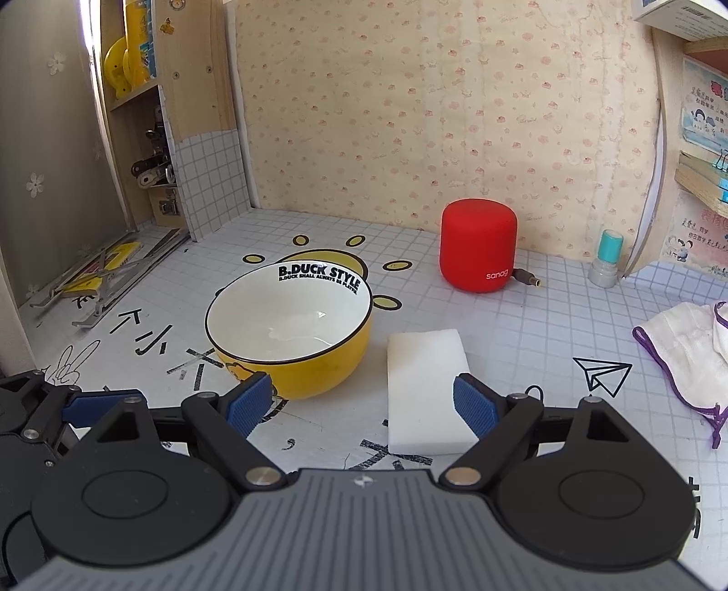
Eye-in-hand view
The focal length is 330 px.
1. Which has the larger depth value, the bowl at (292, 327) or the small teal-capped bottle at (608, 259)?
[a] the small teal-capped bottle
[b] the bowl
a
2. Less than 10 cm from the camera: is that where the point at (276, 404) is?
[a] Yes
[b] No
b
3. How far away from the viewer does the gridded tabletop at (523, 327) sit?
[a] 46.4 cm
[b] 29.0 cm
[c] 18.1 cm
b
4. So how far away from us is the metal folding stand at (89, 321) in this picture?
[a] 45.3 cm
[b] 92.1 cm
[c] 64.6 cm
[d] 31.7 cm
d
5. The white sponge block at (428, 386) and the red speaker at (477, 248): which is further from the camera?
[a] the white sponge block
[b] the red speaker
b
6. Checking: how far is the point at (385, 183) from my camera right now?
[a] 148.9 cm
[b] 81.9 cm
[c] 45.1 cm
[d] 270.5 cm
c
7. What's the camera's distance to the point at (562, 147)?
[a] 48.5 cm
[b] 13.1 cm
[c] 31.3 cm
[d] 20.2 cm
c
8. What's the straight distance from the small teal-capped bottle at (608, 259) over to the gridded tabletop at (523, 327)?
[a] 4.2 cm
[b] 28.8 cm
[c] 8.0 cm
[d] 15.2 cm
d
